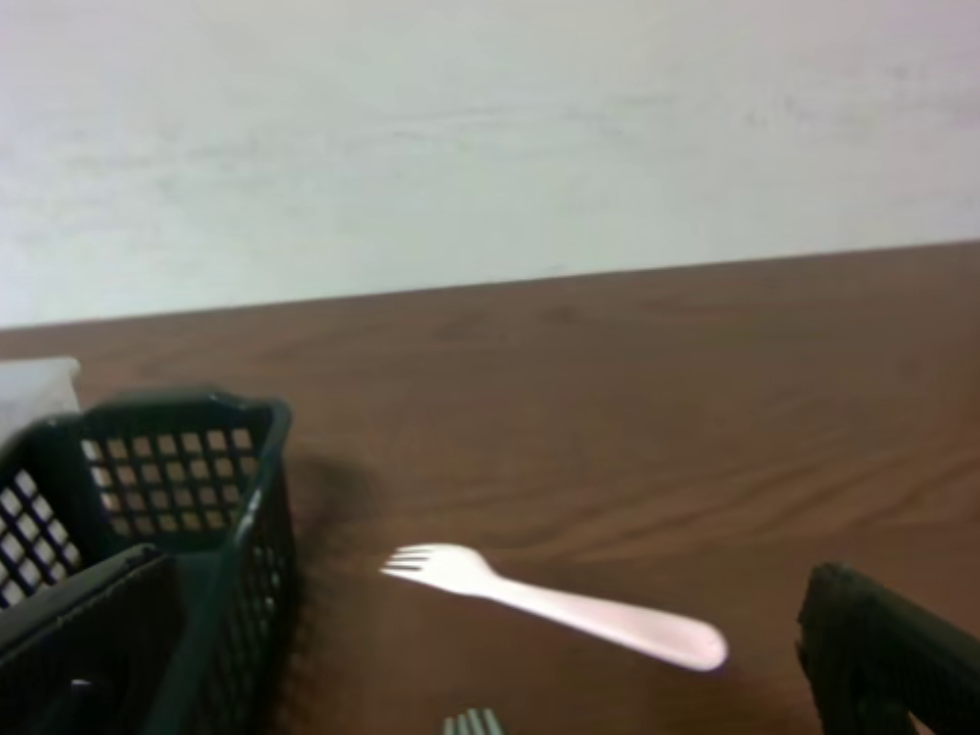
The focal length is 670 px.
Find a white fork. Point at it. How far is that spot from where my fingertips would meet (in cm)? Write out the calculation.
Where the fingertips would meet: at (484, 608), depth ≈ 9.5 cm
White fork: at (666, 635), depth ≈ 28.2 cm
Forward = object depth − fingertip depth = 28.2 − 9.5 = 18.7 cm
Right of the fingertips ≈ 7.7 cm
Down from the fingertips ≈ 8.1 cm
Distance = √(forward² + right² + down²) = √(18.7² + 7.7² + 8.1²) = 21.8 cm
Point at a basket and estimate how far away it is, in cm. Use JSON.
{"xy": [150, 470], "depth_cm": 32.7}
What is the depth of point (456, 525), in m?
0.352
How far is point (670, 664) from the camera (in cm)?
27.2
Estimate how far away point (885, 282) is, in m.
0.569
